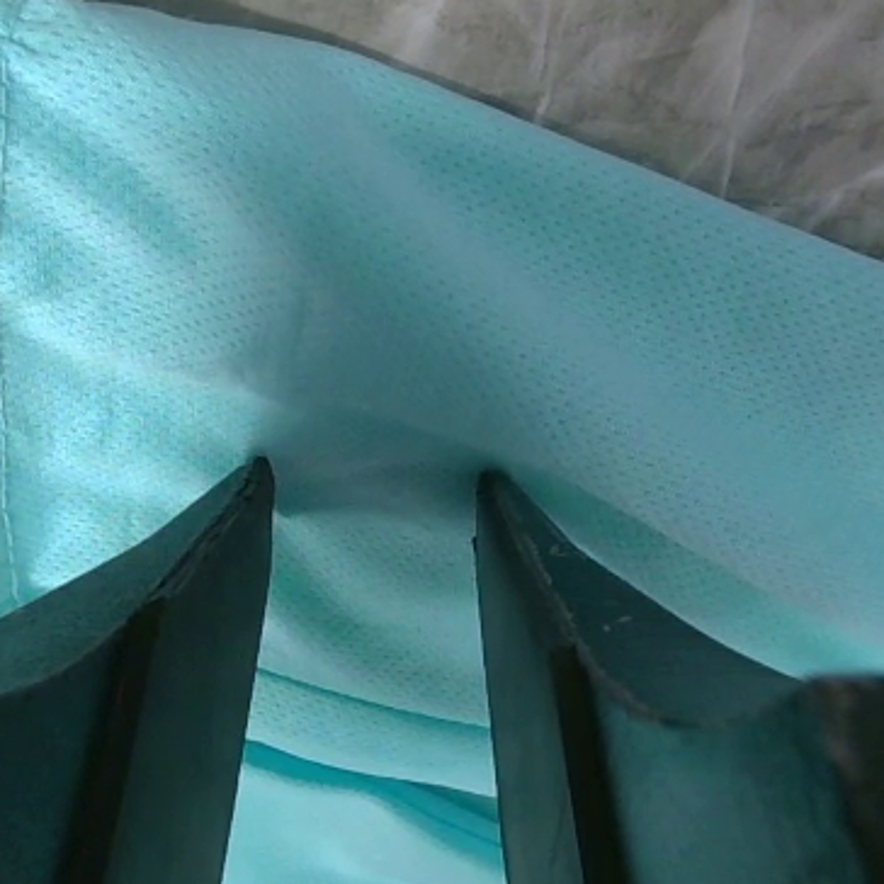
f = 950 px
Along the camera's viewing axis, the teal cloth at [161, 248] is twelve centimetres out.
The teal cloth lies to the gripper's left.
